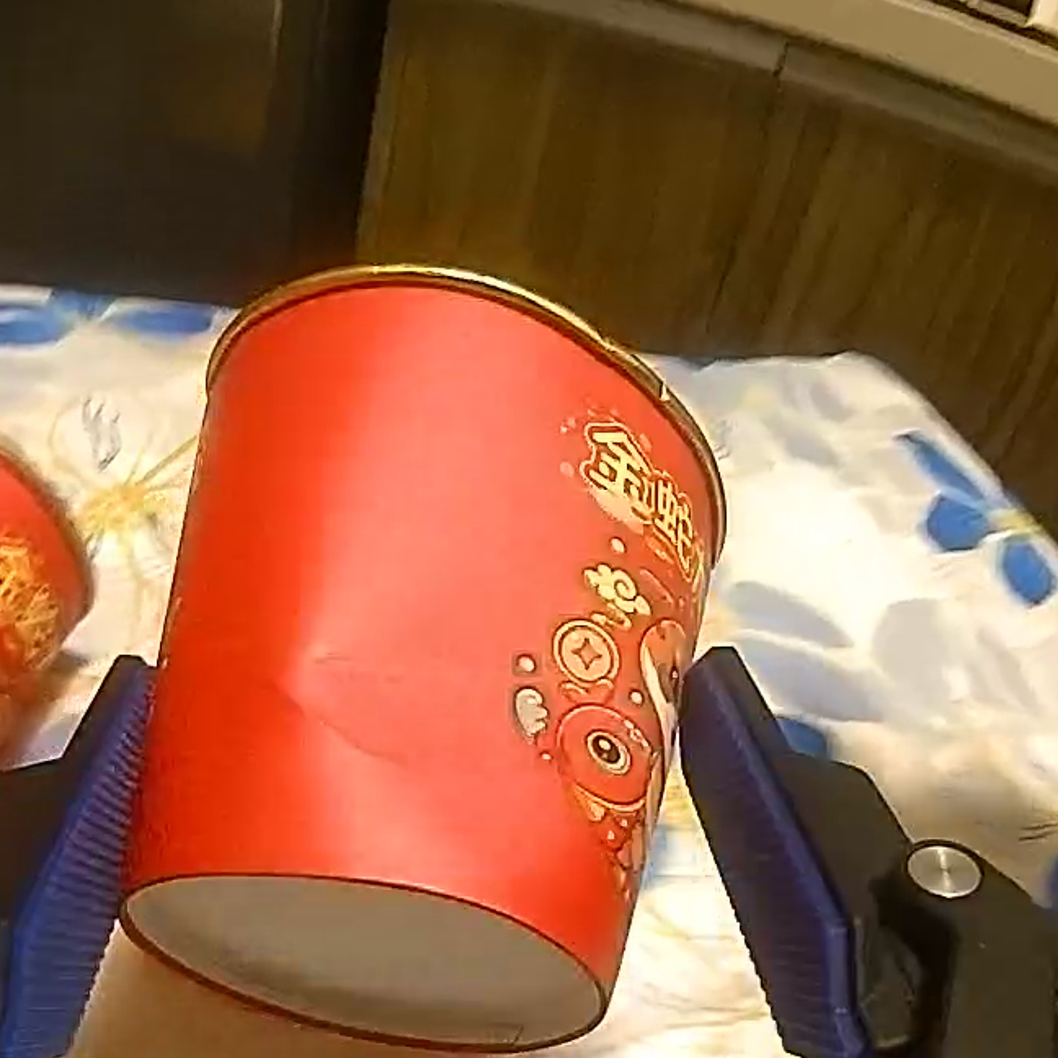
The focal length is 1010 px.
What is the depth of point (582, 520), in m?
0.110
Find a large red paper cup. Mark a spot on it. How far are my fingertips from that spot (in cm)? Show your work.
Where the fingertips would meet: at (423, 693), depth ≈ 13.1 cm
Large red paper cup: at (453, 515), depth ≈ 10.5 cm
Forward = object depth − fingertip depth = 10.5 − 13.1 = -2.6 cm
Right of the fingertips ≈ 0.3 cm
Down from the fingertips ≈ -2.6 cm
Total distance = √(forward² + right² + down²) = √((-2.6)² + 0.3² + (-2.6)²) = 3.7 cm
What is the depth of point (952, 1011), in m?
0.056
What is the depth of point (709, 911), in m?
0.175
